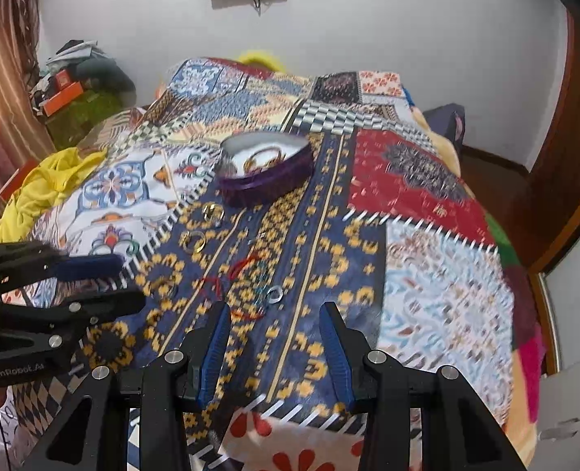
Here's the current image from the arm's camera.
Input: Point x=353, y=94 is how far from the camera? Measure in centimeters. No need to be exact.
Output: Approx. 60 cm
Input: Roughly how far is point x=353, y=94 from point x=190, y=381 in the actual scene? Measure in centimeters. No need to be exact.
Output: Approx. 72 cm
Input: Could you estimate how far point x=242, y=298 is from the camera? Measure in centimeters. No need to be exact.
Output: Approx. 16 cm
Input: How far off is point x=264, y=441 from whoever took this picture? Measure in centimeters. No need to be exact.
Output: Approx. 9 cm
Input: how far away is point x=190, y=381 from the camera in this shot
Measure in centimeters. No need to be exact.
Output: Approx. 6 cm
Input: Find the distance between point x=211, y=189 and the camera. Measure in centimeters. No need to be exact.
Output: Approx. 26 cm
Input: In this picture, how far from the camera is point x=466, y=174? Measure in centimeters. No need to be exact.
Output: Approx. 128 cm
